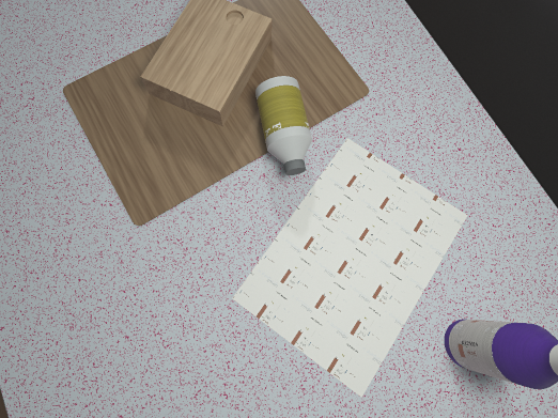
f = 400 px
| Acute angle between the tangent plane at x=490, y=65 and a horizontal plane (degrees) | 90 deg |
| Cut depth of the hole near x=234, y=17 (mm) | 6 mm |
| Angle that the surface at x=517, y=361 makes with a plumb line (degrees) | 25 deg |
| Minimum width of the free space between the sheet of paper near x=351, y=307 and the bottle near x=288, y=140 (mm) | 33 mm |
